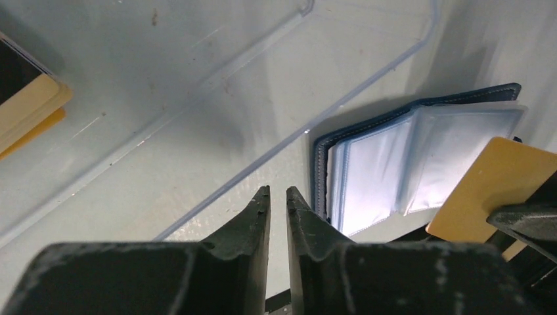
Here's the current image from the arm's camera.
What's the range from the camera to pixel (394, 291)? Depth: 0.031 m.
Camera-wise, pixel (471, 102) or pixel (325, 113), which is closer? Pixel (325, 113).
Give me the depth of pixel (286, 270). Somewhere near 0.228 m.
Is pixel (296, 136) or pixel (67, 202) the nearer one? Should be pixel (67, 202).
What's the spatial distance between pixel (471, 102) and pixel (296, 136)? My estimate is 0.130 m.
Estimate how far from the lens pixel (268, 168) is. The depth is 0.164 m.
